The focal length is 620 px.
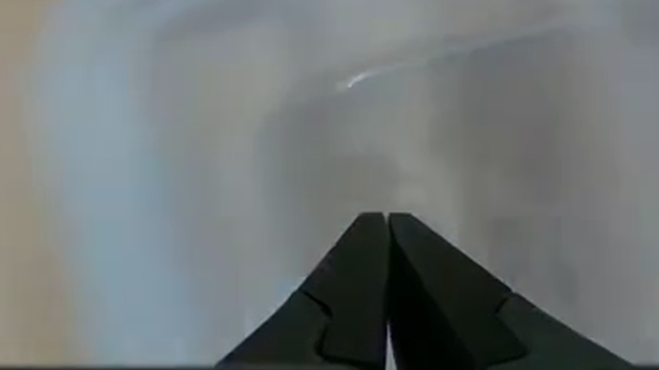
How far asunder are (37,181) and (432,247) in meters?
0.135

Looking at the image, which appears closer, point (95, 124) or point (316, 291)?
point (316, 291)

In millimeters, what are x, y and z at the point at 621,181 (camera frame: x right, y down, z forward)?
(85, -1, 177)

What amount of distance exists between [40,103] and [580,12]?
0.162 meters

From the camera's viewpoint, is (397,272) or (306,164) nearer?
(397,272)

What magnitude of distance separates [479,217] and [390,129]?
0.036 metres

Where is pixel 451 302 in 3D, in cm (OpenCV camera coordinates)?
(1.4, 1.4, 7.3)

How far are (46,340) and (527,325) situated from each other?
15.4 cm

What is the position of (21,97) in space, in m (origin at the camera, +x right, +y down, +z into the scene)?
(-0.091, -0.026, 0.181)

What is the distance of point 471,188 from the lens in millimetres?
179

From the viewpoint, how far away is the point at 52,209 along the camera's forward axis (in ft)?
0.590

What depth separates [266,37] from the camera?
0.596 feet

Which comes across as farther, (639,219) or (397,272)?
(639,219)

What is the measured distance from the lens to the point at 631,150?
0.177m

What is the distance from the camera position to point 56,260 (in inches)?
7.06

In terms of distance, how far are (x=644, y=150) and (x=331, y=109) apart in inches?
3.64

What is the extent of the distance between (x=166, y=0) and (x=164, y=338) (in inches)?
3.90

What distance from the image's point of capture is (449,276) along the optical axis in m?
0.081

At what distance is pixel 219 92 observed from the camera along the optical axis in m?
0.181

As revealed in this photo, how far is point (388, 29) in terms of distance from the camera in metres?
0.181

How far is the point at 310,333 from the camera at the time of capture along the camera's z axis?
0.066 meters
